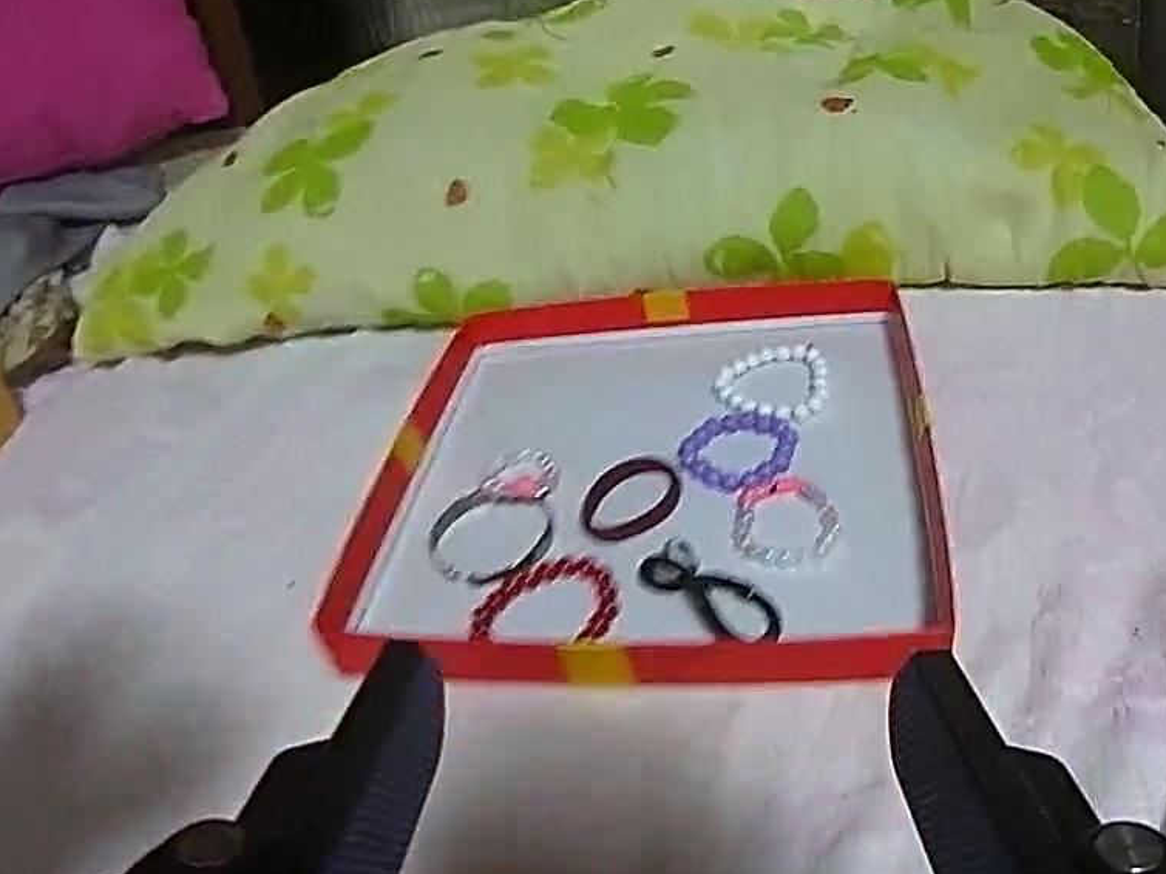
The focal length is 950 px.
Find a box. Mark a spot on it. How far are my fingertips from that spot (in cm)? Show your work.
Where the fingertips would meet: at (664, 670), depth ≈ 12.9 cm
Box: at (593, 386), depth ≈ 54.5 cm
Ahead = object depth − fingertip depth = 54.5 − 12.9 = 41.6 cm
Right of the fingertips ≈ -3.7 cm
Down from the fingertips ≈ -4.9 cm
Straight-line distance = √(ahead² + right² + down²) = √(41.6² + (-3.7)² + (-4.9)²) = 42.1 cm
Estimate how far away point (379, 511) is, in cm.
46.1
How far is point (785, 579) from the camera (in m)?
0.406
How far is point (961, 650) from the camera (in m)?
0.363
